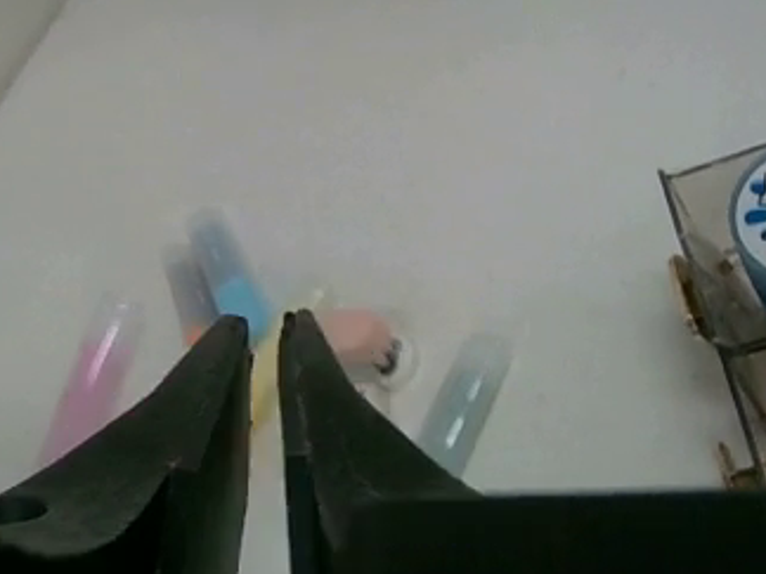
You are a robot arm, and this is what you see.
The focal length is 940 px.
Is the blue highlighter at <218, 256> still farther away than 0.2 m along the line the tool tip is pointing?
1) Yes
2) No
1
